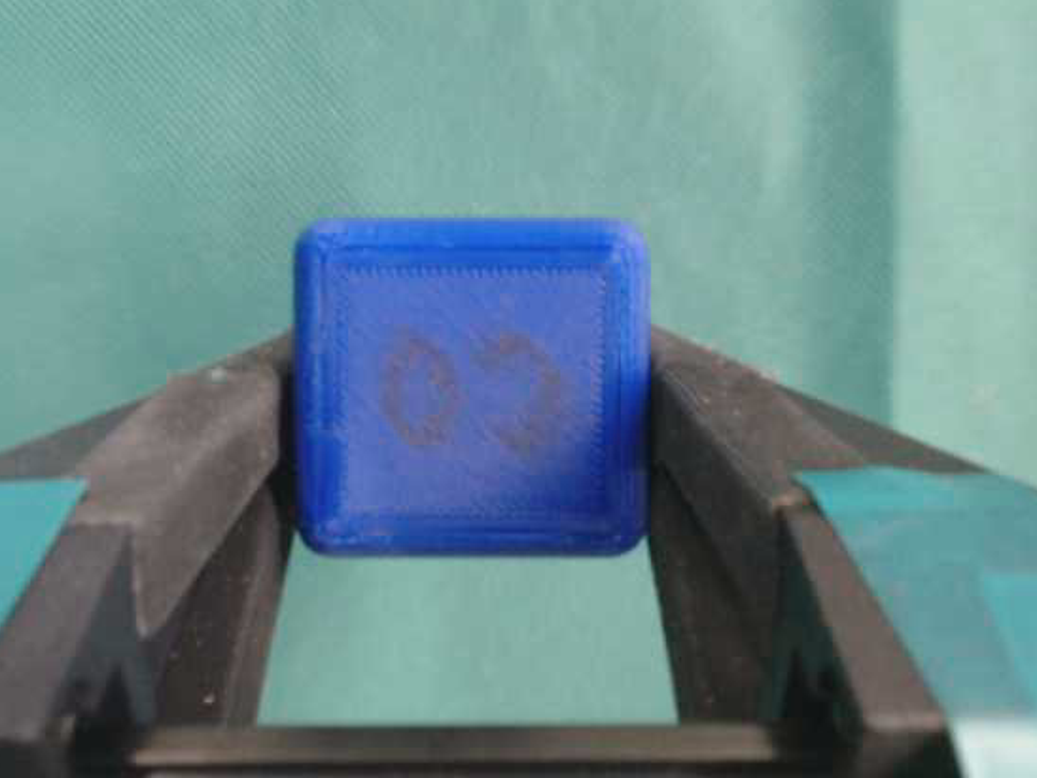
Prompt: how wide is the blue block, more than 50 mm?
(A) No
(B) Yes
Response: A

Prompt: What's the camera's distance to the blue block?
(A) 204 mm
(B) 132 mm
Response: B

